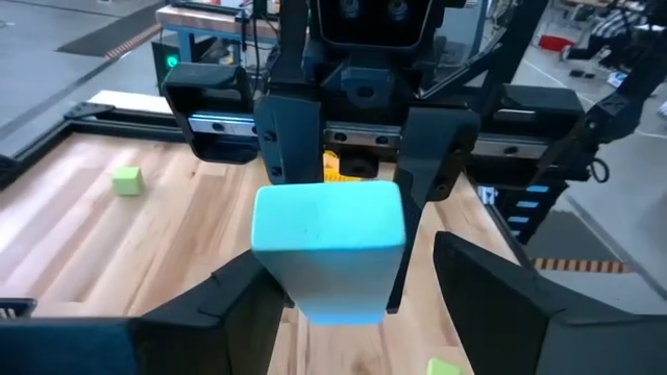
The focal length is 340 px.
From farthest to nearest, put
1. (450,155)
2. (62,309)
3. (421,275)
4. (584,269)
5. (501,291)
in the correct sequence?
1. (584,269)
2. (421,275)
3. (62,309)
4. (450,155)
5. (501,291)

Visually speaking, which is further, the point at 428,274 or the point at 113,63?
the point at 113,63

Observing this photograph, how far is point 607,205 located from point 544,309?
2884mm

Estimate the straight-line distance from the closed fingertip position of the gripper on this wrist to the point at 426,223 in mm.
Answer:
441

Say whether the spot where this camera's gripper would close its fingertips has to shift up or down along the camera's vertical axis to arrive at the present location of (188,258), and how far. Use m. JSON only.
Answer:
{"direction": "down", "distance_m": 0.064}

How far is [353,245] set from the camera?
70 mm

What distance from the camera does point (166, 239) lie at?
42.9cm

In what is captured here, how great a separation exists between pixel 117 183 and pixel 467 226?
529mm

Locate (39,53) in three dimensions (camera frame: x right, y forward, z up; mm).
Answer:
(-2739, 3080, 1264)

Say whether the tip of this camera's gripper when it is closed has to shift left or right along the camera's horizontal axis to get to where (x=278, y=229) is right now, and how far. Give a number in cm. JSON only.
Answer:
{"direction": "left", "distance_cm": 2.2}

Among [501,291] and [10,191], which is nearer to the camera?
[501,291]

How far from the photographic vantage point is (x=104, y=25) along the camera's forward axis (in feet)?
12.886

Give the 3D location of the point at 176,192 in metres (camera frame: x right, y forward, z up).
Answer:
(-0.239, 0.503, -0.002)

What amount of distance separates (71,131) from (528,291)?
2.423ft

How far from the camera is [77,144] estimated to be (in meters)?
0.565

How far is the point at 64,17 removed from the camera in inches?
155.29

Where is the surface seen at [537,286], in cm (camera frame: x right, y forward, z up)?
(4.1, 6.9, -2.0)

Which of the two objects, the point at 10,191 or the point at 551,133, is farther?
the point at 10,191

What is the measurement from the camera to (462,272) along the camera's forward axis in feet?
0.288

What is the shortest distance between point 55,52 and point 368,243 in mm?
4286

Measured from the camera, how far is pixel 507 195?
2.347 feet

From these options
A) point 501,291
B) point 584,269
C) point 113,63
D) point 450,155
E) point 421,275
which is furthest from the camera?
point 113,63

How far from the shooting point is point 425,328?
0.380 m

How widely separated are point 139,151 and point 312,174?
0.529 meters

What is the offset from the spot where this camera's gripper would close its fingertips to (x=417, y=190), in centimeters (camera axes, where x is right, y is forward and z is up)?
(2.4, 3.3, 1.9)

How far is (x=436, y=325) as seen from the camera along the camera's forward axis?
1.265 feet

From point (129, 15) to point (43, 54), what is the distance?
4.943ft
